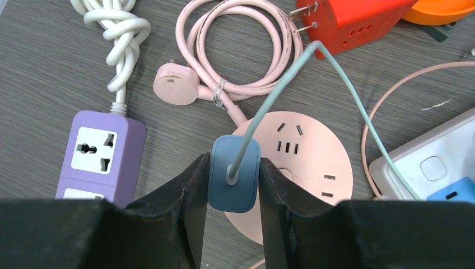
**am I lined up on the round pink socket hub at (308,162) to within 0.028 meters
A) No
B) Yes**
A

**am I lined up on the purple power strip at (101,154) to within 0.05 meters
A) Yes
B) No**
B

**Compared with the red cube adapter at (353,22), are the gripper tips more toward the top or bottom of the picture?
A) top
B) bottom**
B

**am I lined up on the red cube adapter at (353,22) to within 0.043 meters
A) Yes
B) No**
B

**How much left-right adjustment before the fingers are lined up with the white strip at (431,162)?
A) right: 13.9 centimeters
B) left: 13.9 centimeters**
A

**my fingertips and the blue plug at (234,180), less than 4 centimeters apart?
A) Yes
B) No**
A

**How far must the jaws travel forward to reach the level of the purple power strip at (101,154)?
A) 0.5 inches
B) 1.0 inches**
B

